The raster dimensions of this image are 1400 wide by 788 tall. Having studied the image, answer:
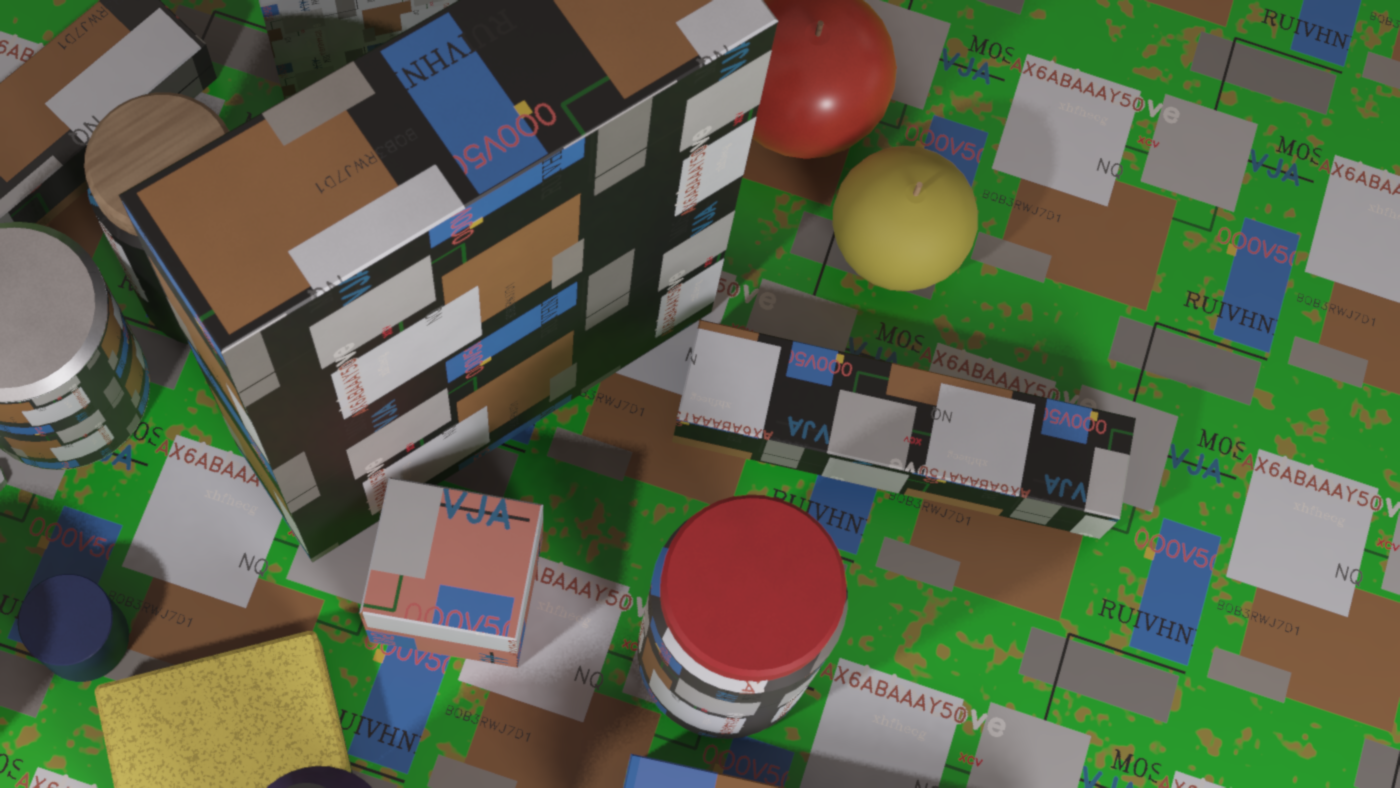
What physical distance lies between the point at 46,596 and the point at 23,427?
70mm

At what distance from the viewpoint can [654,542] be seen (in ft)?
3.199

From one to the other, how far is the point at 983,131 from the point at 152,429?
400 mm

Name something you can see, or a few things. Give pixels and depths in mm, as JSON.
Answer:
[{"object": "cylinder", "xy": [73, 627], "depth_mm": 907}, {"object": "box", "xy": [452, 572], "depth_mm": 902}]

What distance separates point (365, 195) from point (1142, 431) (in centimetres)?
43.6

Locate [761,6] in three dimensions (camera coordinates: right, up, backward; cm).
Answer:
(2.0, 12.6, -73.0)

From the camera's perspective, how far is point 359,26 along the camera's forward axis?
972 mm

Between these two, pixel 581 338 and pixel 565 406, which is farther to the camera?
pixel 565 406

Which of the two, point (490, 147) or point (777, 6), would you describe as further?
point (777, 6)

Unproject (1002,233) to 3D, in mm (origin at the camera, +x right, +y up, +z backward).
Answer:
(139, 73, -1029)

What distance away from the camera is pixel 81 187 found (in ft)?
3.272

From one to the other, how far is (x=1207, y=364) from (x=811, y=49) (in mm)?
231

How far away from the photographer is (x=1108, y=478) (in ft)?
3.145

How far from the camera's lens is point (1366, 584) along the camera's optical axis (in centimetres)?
99.2

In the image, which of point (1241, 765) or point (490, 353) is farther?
point (1241, 765)

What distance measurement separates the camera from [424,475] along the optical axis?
94.9 centimetres

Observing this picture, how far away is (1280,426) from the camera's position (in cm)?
101.1

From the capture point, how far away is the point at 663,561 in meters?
0.844
